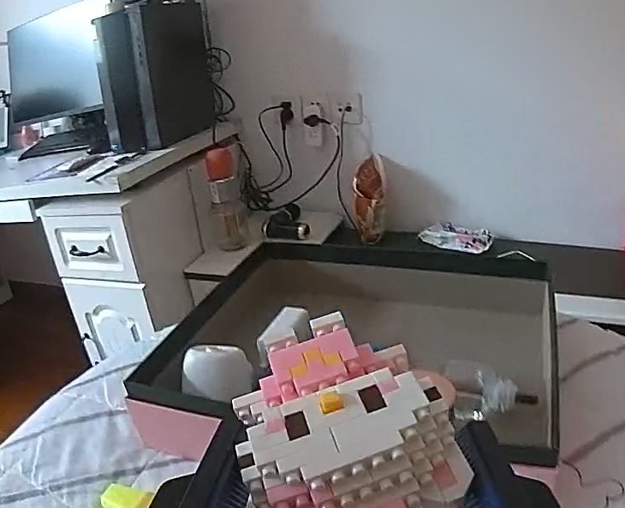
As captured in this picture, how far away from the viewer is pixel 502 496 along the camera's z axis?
3.12 inches

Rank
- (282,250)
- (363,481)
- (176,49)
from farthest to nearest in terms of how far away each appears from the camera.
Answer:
(176,49) > (282,250) > (363,481)

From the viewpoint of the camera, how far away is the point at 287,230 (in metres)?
1.379

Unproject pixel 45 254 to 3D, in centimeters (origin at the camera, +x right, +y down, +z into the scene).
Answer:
(-116.0, -2.0, 209.3)

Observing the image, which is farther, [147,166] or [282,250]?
[147,166]

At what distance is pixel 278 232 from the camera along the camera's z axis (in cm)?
137.3

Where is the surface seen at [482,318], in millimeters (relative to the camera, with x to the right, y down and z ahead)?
(152, 56, 454)

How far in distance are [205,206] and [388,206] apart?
494 millimetres

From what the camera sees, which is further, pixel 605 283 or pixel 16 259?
pixel 16 259

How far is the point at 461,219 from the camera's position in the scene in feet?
4.516

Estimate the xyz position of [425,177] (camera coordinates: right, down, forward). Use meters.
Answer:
(0.297, -0.204, 1.368)

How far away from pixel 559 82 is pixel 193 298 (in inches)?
41.88

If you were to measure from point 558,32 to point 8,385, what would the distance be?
2018 mm

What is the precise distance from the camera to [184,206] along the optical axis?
1284mm

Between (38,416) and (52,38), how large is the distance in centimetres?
144.8

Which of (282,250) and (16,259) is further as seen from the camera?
(16,259)

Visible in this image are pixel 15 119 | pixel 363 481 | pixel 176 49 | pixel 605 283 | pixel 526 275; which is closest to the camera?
pixel 363 481

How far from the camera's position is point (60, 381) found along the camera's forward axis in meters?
1.620

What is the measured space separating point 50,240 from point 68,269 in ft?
0.285

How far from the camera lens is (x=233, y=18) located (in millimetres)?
1377

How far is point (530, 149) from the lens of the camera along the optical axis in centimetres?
123.6

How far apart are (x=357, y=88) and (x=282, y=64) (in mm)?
223

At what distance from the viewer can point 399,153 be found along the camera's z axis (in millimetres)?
1369
